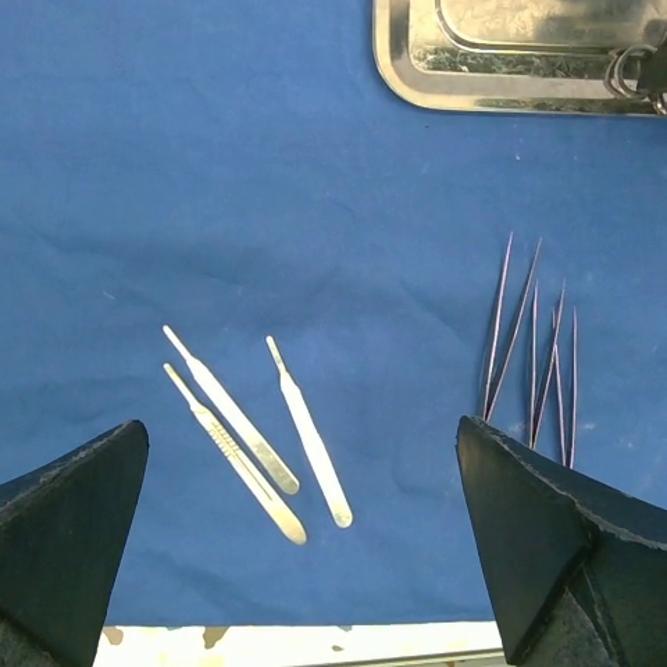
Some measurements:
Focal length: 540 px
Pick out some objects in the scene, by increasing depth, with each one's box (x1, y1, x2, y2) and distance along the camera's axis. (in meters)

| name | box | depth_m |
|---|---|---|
| silver scalpel handle | [163, 325, 299, 495] | 0.326 |
| silver scalpel handle | [265, 336, 353, 528] | 0.327 |
| silver scalpel handle | [164, 364, 307, 545] | 0.330 |

